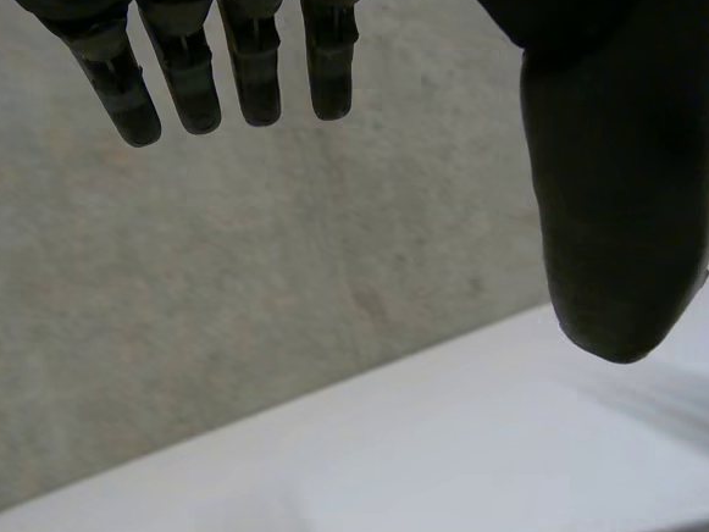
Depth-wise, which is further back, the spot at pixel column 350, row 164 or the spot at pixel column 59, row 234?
spot at pixel column 350, row 164
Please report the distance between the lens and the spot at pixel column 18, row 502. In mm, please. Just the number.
603
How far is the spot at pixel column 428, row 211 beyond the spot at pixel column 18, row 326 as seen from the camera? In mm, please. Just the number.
155
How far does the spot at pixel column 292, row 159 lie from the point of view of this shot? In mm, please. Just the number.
672
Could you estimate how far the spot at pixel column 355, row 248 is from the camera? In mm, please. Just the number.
714
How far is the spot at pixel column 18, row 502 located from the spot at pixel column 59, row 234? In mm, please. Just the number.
351
